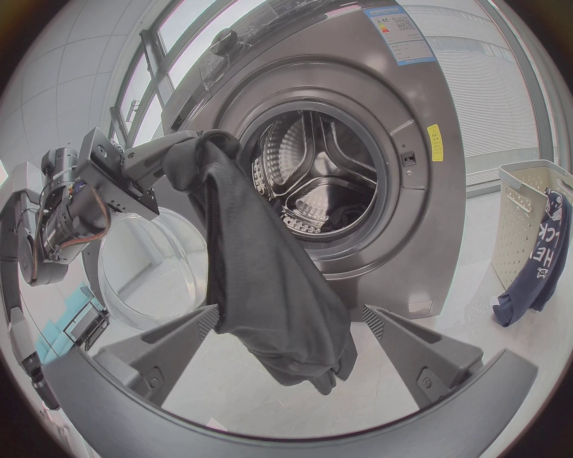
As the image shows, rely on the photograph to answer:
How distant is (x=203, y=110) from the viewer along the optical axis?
0.257 meters

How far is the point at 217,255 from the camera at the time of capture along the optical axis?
0.109m

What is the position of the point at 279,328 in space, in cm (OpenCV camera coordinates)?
(-0.7, 9.4, 13.0)

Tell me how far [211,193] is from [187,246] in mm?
282

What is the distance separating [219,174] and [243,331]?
0.130 metres

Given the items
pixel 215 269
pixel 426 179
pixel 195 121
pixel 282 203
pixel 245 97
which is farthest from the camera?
pixel 282 203

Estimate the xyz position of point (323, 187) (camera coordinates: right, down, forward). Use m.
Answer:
(0.134, -0.155, 0.561)

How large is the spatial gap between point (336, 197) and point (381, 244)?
1.061ft

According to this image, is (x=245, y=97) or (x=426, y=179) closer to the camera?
(x=426, y=179)

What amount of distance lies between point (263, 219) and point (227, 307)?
0.246ft

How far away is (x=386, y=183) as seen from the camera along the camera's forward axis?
0.723 feet

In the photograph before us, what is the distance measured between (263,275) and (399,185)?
0.814ft

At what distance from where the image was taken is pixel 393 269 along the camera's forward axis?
0.290 meters

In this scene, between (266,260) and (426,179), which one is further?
(426,179)

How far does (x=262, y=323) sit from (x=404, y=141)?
297 millimetres

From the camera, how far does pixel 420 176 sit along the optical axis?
19.2 centimetres

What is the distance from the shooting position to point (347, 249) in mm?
313

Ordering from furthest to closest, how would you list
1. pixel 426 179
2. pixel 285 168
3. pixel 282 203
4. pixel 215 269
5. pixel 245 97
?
pixel 282 203
pixel 285 168
pixel 245 97
pixel 426 179
pixel 215 269

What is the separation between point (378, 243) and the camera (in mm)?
284

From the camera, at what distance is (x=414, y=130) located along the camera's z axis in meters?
0.162

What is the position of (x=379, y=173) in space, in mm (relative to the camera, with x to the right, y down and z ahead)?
(147, -89, 217)

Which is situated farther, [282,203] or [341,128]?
[282,203]

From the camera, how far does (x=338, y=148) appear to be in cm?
45.8
